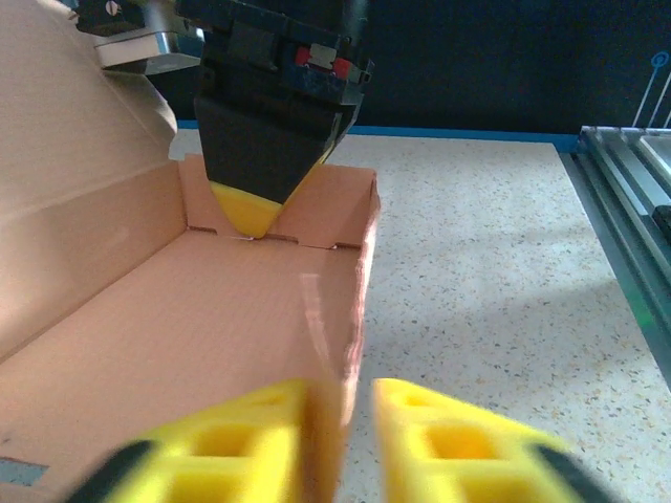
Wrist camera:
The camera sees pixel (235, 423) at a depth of 7.0 cm.
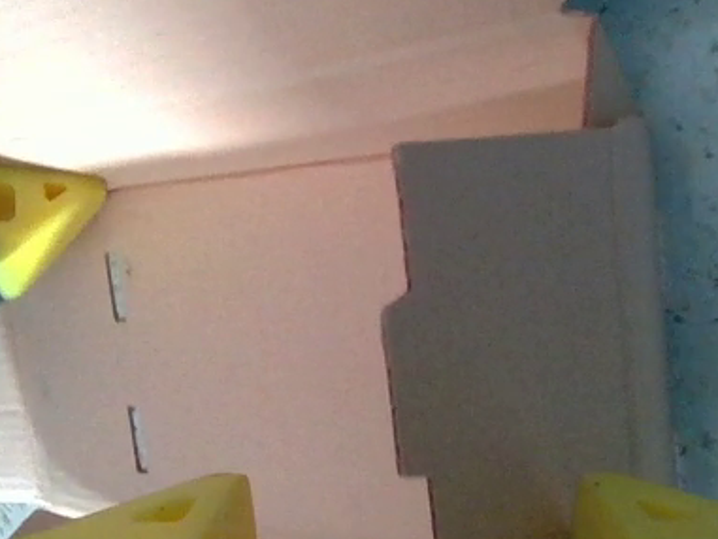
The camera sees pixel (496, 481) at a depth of 9.3 cm.
